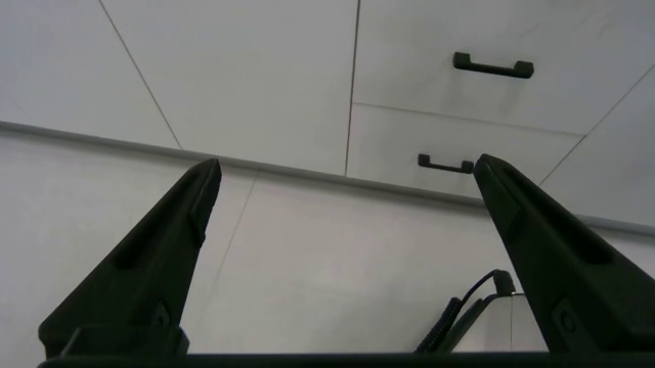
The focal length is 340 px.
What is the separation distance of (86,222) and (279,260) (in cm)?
47.0

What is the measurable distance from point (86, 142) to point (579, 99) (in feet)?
3.65

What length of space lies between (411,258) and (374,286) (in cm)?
10.9

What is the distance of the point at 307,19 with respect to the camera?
0.47m

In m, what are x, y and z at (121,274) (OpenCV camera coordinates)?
(-0.048, 0.021, 0.080)

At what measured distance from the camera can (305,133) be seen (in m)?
0.65

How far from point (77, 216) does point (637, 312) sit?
977mm

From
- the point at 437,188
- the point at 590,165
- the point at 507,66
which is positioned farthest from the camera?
the point at 437,188

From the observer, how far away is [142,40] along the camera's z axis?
549 mm

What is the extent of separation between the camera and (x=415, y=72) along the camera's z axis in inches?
19.57

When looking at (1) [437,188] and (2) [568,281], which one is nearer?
(2) [568,281]

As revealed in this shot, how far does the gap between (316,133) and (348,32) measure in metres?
0.21

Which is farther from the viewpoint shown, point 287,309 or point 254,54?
point 287,309

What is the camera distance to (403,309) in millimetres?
676

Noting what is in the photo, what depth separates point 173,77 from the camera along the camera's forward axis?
0.60 meters

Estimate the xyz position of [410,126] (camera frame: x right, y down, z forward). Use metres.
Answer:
(0.147, -0.107, 0.582)

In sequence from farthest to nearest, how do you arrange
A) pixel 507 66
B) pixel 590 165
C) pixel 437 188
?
pixel 437 188, pixel 590 165, pixel 507 66

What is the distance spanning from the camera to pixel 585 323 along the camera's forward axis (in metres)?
0.08

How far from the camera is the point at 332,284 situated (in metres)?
0.70

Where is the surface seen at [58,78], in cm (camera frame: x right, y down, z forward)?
(-52.6, -21.6, 66.2)

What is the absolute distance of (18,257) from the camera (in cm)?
73.5

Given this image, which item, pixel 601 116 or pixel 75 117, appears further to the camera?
pixel 75 117

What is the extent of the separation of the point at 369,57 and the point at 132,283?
0.48 m
